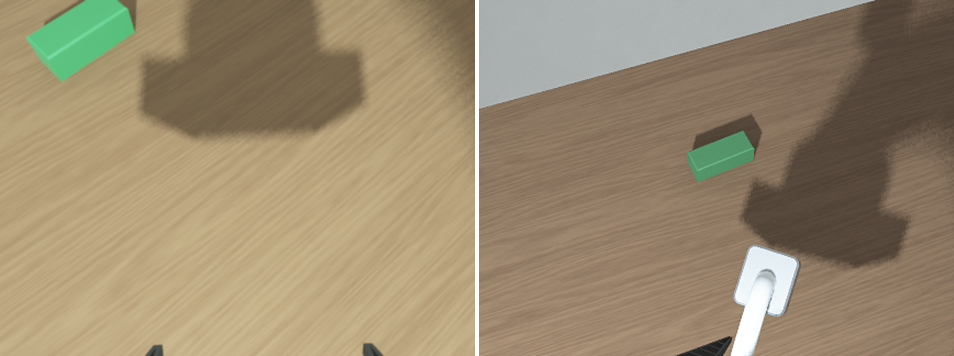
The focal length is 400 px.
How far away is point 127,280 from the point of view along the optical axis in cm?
27.3

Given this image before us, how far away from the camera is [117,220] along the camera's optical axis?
0.947ft

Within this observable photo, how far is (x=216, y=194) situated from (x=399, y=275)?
0.142 metres

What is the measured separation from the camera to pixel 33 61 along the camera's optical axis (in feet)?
1.114

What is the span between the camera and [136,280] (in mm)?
273

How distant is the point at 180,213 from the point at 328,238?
0.108m

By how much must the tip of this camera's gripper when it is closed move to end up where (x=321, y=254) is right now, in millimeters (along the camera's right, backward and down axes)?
(50, -132, -10)

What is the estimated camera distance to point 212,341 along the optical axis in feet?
0.850

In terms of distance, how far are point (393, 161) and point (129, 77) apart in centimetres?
22.2

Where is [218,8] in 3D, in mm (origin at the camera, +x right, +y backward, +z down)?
(-17, -367, -155)

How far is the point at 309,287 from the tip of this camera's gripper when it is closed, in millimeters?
130

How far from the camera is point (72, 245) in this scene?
28.1 cm

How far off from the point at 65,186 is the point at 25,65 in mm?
118

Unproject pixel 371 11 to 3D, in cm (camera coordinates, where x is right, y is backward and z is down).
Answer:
(12.5, -37.1, -15.6)

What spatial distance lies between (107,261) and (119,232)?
0.072 feet

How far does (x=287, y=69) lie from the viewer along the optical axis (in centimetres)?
34.2

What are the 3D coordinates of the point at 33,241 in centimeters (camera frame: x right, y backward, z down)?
(-14.0, -28.2, 4.4)

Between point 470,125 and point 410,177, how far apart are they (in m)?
0.075

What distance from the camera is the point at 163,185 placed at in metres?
0.300

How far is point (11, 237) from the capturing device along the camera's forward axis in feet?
0.927
